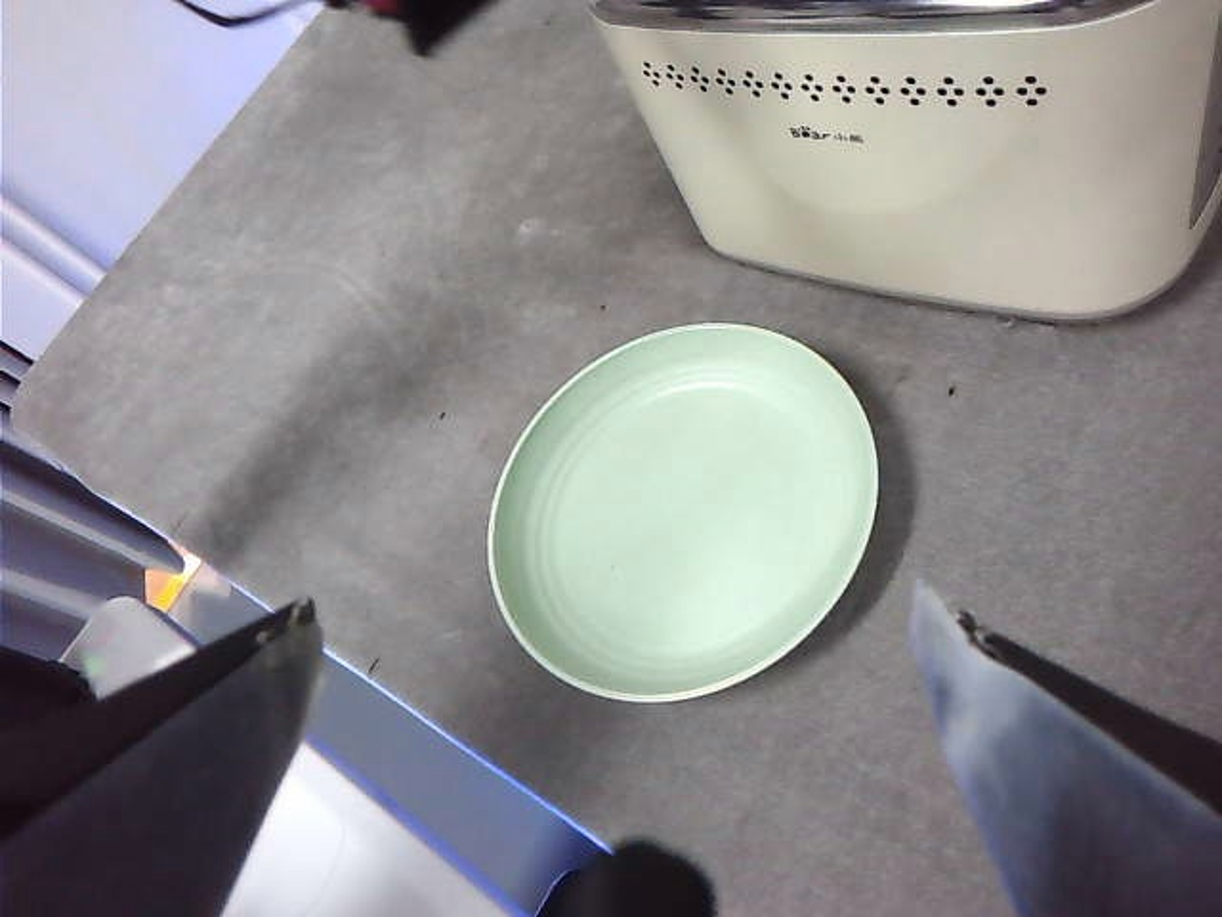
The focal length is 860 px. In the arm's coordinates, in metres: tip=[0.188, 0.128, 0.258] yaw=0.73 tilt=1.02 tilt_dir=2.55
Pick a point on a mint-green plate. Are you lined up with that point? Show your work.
Mint-green plate: at (688, 507)
Spot straight below the gripper: (864, 874)
Error right in the picture ≈ -0.058 m
Error up in the picture ≈ 0.166 m
Picture right, in the arm's axes = (cos(yaw), sin(yaw)) = (cos(0.73), sin(0.73)) = (0.745, 0.667)
Picture up, in the arm's axes = (-sin(yaw), cos(yaw)) = (-0.667, 0.745)
Move = error right × picture right + error up × picture up = -0.058 × (0.745, 0.667) + 0.166 × (-0.667, 0.745) = (-0.154, 0.085) m
New position = tip + move = (0.188, 0.128) + (-0.154, 0.085) = (0.034, 0.213) m
Length of the move = √((-0.154)² + 0.085²) = 0.176 m
Lined up (within 0.02 m)? 0.176 ≥ 0.02, so no
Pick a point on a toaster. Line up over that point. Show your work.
Toaster: at (917, 170)
Spot straight below the gripper: (864, 874)
Error right in the picture ≈ 0.074 m
Error up in the picture ≈ 0.231 m
Picture right, in the arm's axes = (cos(yaw), sin(yaw)) = (cos(0.73), sin(0.73)) = (0.745, 0.667)
Picture up, in the arm's axes = (-sin(yaw), cos(yaw)) = (-0.667, 0.745)
Move = error right × picture right + error up × picture up = 0.074 × (0.745, 0.667) + 0.231 × (-0.667, 0.745) = (-0.099, 0.221) m
New position = tip + move = (0.188, 0.128) + (-0.099, 0.221) = (0.089, 0.349) m
Length of the move = √((-0.099)² + 0.221²) = 0.242 m
Already lined up (within 0.02 m)? 0.242 ≥ 0.02, so no
